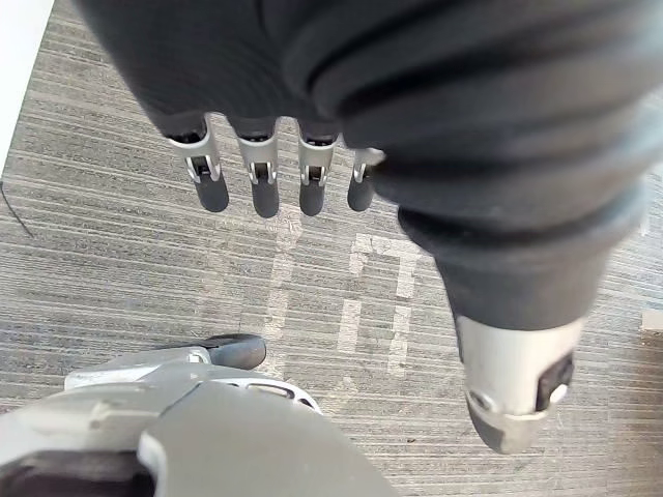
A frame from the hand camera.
From where this photo was taken, how far away is the point at (419,227)? I need it in inches. -> 2.5 inches
What's the depth of the point at (439,310) in this frame? I need it in inches. -> 23.3 inches
What is the true 3D distance from the point at (439,310) to the point at (637,445)? I need it in inches. -> 25.3 inches
How distant is the point at (633,243) from the point at (419,227)? I need it in inches. -> 38.4 inches
how far between the point at (324,291) and the point at (253,455)
I need it in inches. -> 17.9 inches
Say which is nearer to the lens: the point at (47,347) or the point at (633,243). -> the point at (47,347)
